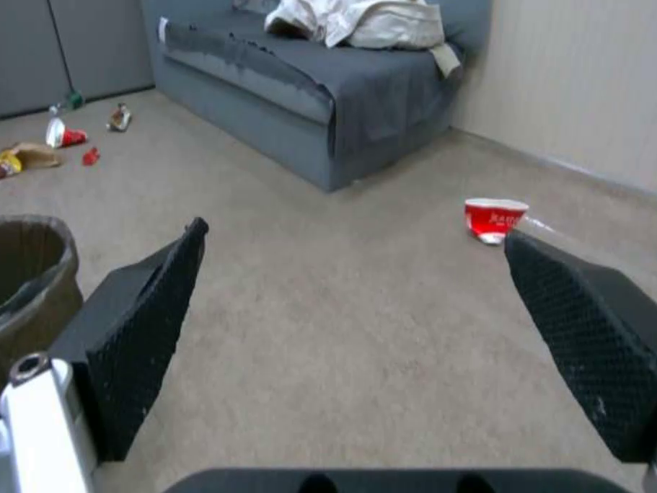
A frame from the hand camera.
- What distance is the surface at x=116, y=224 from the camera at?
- 3.2 feet from the camera.
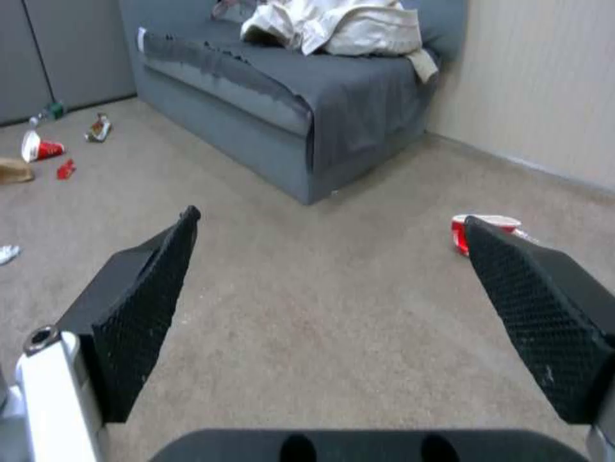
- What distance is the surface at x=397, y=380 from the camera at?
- 1.8 feet from the camera.
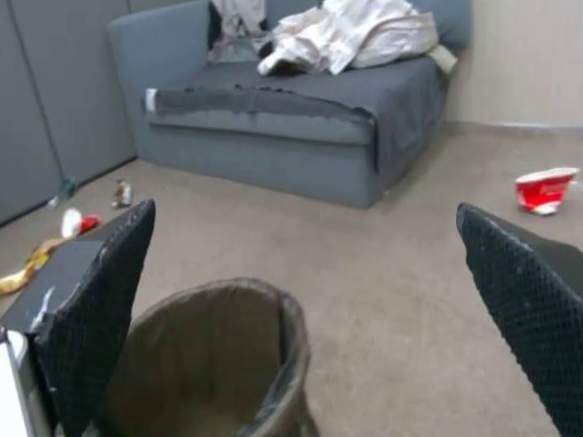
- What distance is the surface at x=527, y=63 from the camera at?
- 4.8 feet from the camera.
